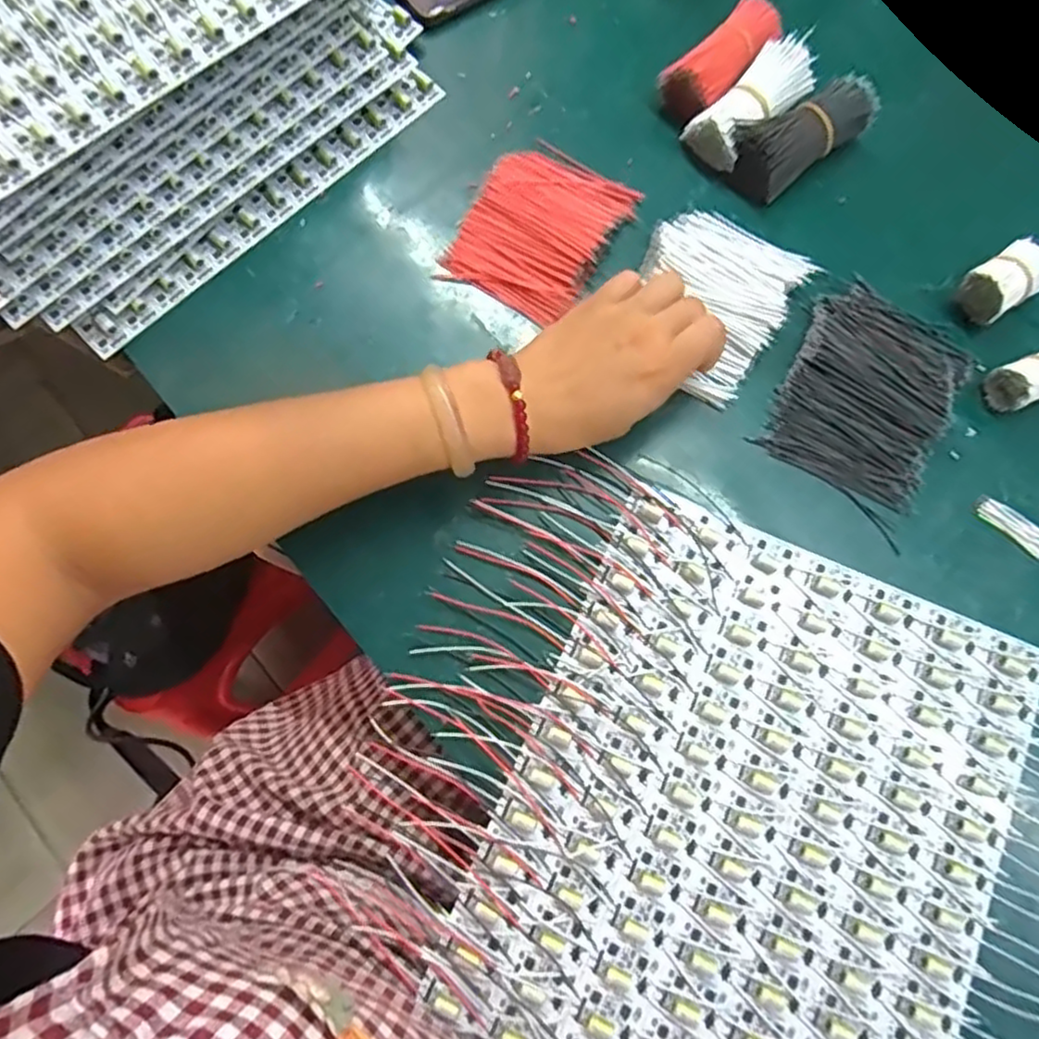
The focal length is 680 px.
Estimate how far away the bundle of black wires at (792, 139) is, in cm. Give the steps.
Edge pixels: (729, 186), (869, 80)
Actual size: about 11.5 cm
Apparent size = sqrt((869 - 729)^2 + (186 - 80)^2) = 176 px
Distance = focal length * actual size / apparent size = 680 * 11.5 / 176 = 44.4 cm
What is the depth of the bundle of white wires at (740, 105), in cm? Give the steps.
Edge pixels: (808, 33), (690, 151)
Actual size: about 11.1 cm
Apparent size = sqrt((808 - 690)^2 + (151 - 33)^2) = 167 px
Distance = focal length * actual size / apparent size = 680 * 11.1 / 167 = 45.2 cm
